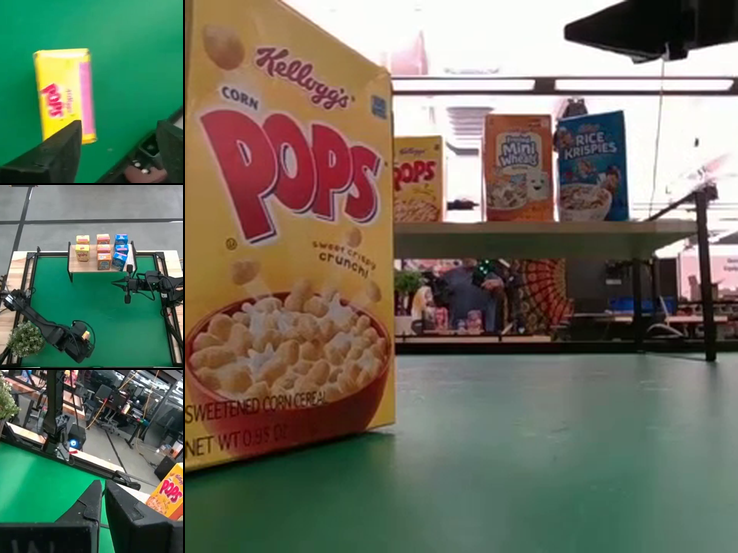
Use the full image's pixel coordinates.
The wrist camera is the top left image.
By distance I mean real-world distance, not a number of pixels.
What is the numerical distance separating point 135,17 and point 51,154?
28.1 cm

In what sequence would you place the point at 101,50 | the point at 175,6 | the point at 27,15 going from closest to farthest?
the point at 27,15
the point at 101,50
the point at 175,6

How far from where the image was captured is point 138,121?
0.307m

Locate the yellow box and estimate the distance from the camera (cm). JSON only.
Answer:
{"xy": [64, 93], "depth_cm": 13.8}

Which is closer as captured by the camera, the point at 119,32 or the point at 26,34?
the point at 26,34

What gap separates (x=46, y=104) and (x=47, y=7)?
17.1 cm

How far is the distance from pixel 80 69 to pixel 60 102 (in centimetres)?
2.8

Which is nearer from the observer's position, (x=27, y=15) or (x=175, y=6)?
(x=27, y=15)

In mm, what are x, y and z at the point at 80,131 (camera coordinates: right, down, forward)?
(-6, 20, 97)

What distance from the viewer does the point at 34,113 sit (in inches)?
10.17

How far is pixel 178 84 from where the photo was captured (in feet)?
1.075

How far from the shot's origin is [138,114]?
1.006 ft

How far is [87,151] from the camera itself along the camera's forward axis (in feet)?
0.934

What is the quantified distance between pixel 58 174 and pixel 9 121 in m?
0.205

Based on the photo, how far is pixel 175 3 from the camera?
1.040 feet

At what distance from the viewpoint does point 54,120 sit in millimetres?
138

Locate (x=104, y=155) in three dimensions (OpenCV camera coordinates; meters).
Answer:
(0.020, 0.099, 0.293)

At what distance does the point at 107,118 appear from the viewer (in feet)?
0.955
